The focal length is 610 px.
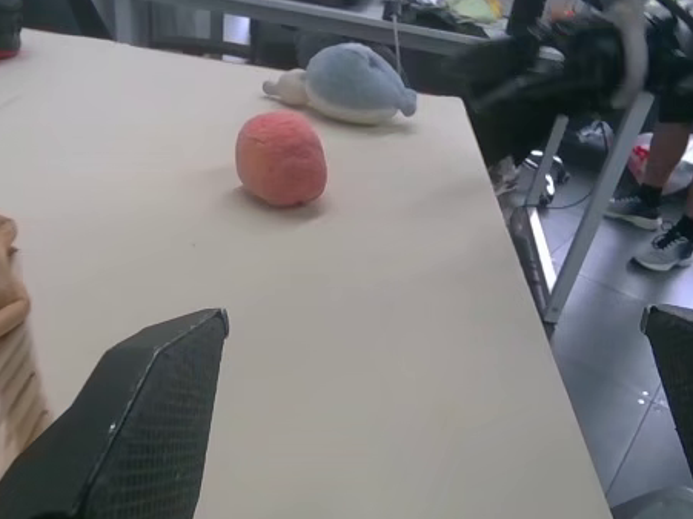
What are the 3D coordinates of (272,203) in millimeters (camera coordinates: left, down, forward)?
(49, -38, 415)

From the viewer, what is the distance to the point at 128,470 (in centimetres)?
6.4

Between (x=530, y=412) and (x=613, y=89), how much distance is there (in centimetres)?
23.6

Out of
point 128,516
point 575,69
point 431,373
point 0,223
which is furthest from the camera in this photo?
point 575,69

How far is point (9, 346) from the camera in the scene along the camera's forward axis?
13.5 cm

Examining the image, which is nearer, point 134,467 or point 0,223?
point 134,467

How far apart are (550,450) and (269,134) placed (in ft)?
0.834

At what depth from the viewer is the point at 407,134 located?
2.024ft

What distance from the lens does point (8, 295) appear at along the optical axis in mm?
133

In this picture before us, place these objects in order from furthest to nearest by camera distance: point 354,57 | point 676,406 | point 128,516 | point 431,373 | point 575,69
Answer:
point 354,57, point 575,69, point 431,373, point 676,406, point 128,516

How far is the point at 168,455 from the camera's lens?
7.4 cm

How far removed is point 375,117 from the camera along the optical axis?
1.932 feet

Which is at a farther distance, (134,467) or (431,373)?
(431,373)

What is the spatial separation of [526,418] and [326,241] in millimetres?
173

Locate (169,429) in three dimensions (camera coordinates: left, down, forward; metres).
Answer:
(0.022, 0.021, 0.075)

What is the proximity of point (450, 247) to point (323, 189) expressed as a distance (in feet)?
0.311

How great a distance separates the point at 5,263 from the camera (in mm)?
136

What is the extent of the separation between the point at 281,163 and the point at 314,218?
1.73 inches

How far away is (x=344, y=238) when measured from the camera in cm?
39.9

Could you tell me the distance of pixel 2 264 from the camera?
5.28 inches

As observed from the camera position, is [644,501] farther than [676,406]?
Yes

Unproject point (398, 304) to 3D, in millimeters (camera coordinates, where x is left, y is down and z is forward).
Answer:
(-30, 26, 340)

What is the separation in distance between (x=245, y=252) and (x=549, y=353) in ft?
0.603
